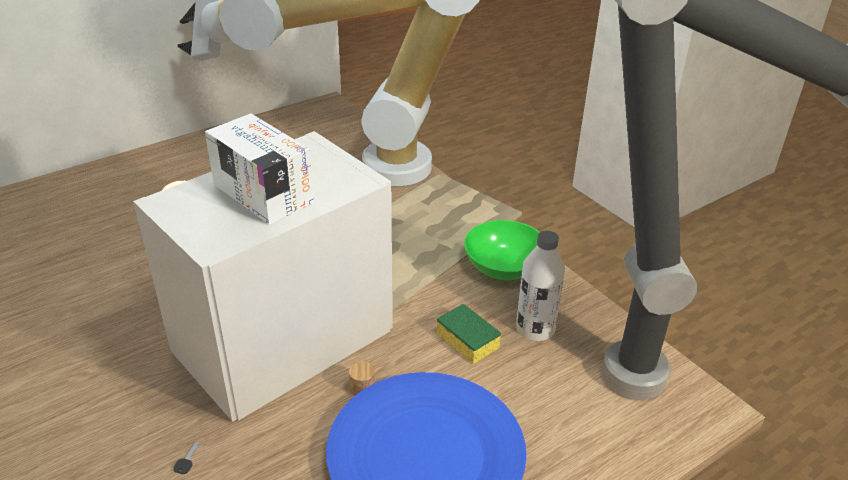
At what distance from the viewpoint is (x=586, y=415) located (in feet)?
3.594

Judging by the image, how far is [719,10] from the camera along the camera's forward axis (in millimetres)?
809

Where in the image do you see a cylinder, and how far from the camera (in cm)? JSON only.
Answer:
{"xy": [361, 376], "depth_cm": 109.9}

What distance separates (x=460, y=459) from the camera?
1028 millimetres

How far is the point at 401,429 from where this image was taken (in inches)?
41.95

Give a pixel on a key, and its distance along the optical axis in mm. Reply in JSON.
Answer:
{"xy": [185, 462], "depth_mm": 1018}

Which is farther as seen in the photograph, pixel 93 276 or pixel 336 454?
pixel 93 276

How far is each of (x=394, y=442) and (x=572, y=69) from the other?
3293 mm

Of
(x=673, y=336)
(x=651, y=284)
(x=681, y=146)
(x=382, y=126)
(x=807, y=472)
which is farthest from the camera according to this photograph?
(x=681, y=146)

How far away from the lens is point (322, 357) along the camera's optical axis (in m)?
1.135

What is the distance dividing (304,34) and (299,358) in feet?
2.929

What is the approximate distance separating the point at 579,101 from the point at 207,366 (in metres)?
3.001

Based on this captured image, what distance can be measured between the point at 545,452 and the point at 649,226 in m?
0.330

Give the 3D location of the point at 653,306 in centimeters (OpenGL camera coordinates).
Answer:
(29.6, -8.6, -101.7)

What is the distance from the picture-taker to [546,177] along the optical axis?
3.214 m

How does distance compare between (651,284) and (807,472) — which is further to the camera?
(807,472)

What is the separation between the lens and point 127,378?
1.136 metres

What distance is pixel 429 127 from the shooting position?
3.527m

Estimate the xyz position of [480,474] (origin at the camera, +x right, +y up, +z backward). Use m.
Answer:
(0.072, -0.300, -1.010)
